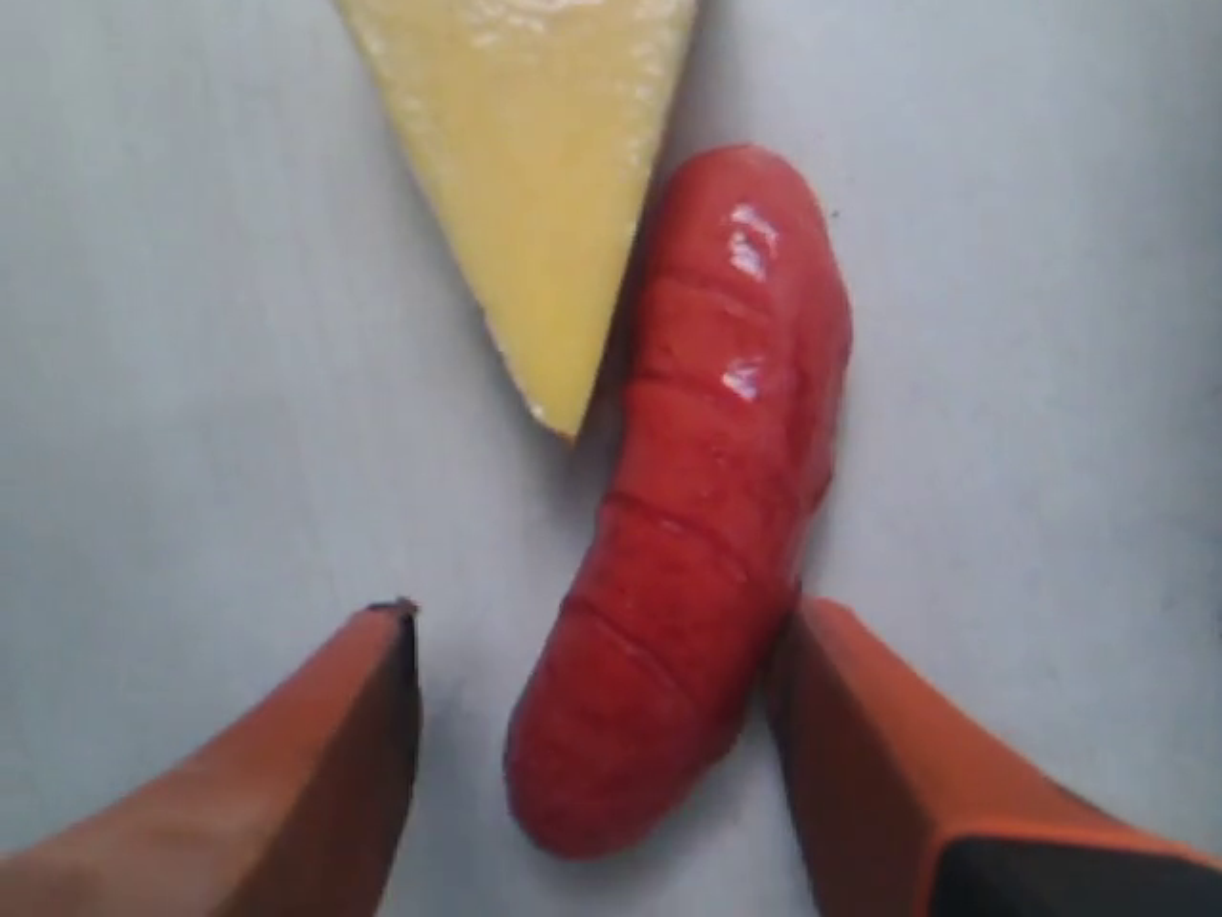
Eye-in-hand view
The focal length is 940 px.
the red sausage measured length: 4in
the red sausage grasp width: 1in
depth reading for the yellow cheese: 4in
distance camera to the red sausage: 4in
